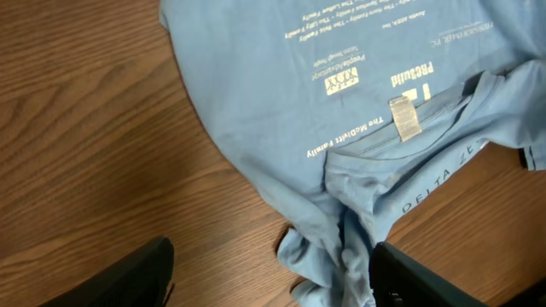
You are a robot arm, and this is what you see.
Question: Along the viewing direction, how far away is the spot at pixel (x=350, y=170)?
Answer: Approximately 31cm.

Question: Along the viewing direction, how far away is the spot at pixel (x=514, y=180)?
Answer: Approximately 38cm.

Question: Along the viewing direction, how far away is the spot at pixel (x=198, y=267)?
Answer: Approximately 29cm.

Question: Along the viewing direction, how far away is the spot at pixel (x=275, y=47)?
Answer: Approximately 28cm.

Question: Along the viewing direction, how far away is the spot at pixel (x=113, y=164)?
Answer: Approximately 26cm.

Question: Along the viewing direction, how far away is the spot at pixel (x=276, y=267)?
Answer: Approximately 31cm.

